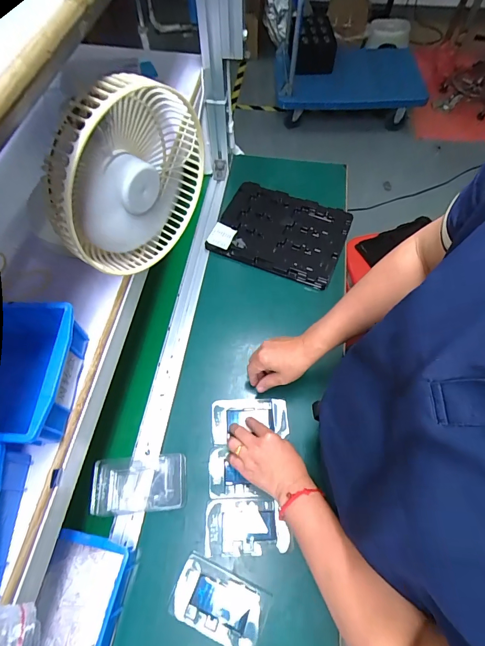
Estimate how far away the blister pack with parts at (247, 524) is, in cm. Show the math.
Edges: (205, 533), (290, 533)
Real span ≈ 12.6 cm
Span in the image = 290 − 205 = 85 px
Focal length ≈ 340 px
Depth = focal length × real span / span in the image = 340 × 12.6 / 85 = 50.4 cm
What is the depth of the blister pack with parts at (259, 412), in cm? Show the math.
Edges: (211, 423), (287, 414)
Real span ≈ 12.9 cm
Span in the image = √((287 − 211)² + (423 − 414)²) = 77 px
Depth = focal length × real span / span in the image = 340 × 12.9 / 77 = 57.0 cm
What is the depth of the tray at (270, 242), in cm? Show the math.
Edges: (223, 212), (340, 253)
Real span ≈ 28.3 cm
Span in the image = √((340 − 223)² + (253 − 212)²) = 124 px
Depth = focal length × real span / span in the image = 340 × 28.3 / 124 = 77.6 cm
